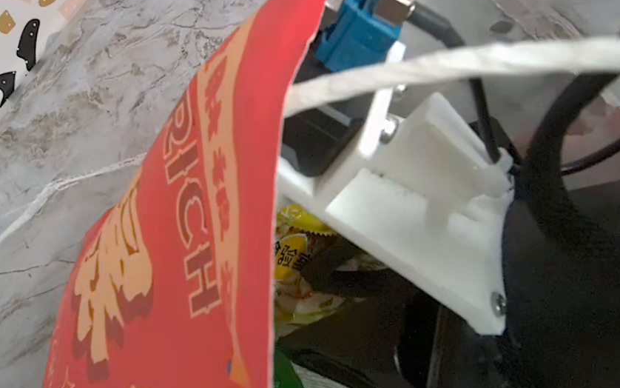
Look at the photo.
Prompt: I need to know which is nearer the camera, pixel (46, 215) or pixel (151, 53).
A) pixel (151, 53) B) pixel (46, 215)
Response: B

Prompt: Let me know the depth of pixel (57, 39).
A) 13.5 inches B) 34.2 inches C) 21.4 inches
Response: C

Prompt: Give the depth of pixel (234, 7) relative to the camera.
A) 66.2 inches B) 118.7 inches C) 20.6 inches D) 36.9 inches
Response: C

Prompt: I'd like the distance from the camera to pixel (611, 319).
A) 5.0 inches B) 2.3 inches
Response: A

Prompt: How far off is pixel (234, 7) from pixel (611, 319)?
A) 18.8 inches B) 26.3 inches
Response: A

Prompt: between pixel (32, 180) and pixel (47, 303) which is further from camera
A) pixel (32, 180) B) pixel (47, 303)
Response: A

